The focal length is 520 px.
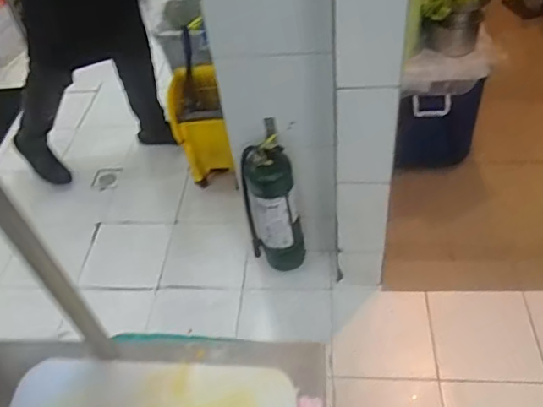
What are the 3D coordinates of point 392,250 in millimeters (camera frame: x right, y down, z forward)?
(470, 183, 2015)

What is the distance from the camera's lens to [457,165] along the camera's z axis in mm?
2161

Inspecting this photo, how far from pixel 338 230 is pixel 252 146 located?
1.225 ft

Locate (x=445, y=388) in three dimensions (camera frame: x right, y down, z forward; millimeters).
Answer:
(495, 529, 1471)

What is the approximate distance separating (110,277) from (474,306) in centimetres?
124.6

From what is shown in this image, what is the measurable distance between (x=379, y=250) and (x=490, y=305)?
1.342 feet

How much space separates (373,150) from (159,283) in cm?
95.3

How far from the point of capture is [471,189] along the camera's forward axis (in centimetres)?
219.7

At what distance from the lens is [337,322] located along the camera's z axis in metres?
1.71

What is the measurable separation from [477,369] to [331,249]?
56.1 centimetres

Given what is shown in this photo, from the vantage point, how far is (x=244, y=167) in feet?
4.98

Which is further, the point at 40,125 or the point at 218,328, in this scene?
the point at 40,125

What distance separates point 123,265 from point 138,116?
0.69 metres

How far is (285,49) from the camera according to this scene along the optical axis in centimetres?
125.7

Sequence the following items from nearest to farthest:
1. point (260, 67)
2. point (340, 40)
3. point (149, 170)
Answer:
point (340, 40), point (260, 67), point (149, 170)

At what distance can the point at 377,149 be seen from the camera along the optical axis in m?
1.28

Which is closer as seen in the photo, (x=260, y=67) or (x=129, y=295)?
(x=260, y=67)

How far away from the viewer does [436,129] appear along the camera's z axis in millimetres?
2062

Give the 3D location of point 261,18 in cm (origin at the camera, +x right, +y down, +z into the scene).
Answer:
(-2.3, -43.8, 121.8)

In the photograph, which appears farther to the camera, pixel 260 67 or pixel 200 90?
pixel 200 90

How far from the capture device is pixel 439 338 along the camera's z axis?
155.6 centimetres

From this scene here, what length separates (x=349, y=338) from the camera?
1.58m

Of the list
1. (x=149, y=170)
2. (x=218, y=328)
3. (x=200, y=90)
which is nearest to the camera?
(x=218, y=328)
